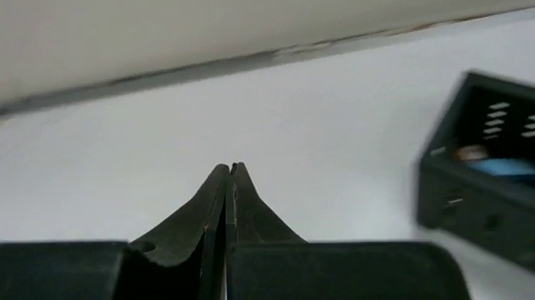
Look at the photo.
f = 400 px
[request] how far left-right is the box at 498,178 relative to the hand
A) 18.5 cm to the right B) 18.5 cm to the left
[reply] A)
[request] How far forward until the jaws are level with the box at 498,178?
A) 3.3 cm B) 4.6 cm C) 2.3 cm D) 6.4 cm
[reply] D)
